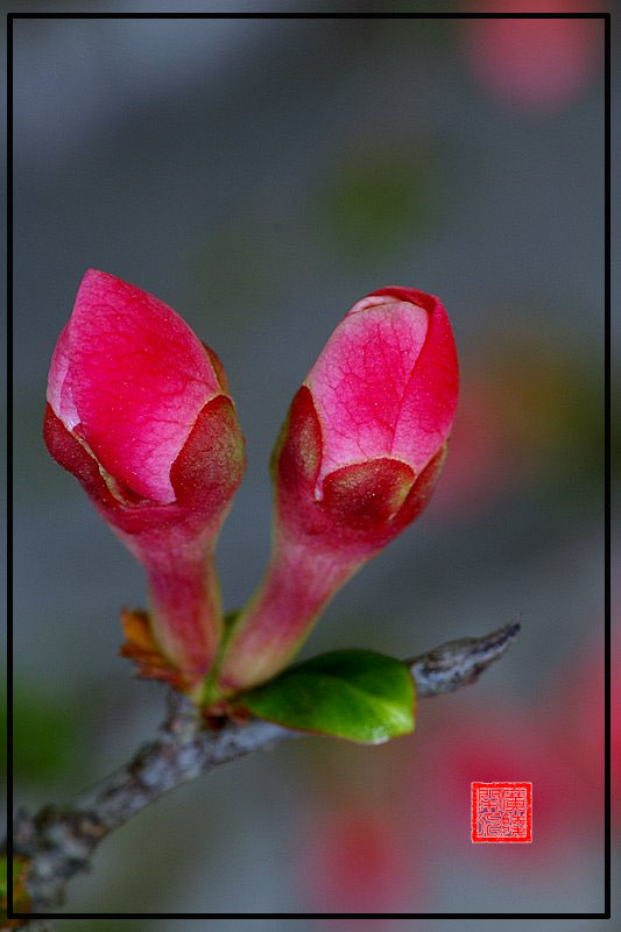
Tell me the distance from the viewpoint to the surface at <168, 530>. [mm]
Close to 86 millimeters.
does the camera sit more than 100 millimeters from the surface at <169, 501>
No
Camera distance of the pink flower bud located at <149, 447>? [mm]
The camera is 79 millimeters from the pink flower bud located at <149, 447>.
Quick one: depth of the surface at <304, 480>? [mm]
83 millimeters from the camera.
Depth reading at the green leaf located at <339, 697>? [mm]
Roughly 89 millimeters from the viewpoint.
